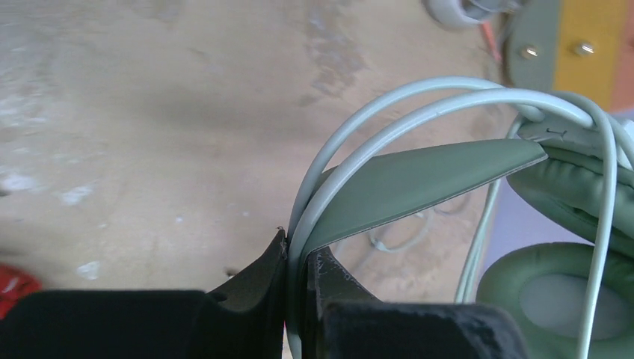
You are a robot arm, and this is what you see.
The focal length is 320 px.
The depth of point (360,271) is 50.4 centimeters.
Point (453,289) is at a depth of 70.3 centimeters.
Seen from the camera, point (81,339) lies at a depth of 3.1 centimeters.
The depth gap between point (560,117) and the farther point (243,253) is 23.1 centimeters.
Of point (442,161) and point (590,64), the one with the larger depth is point (590,64).
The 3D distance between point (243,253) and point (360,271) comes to 20.9 centimeters.
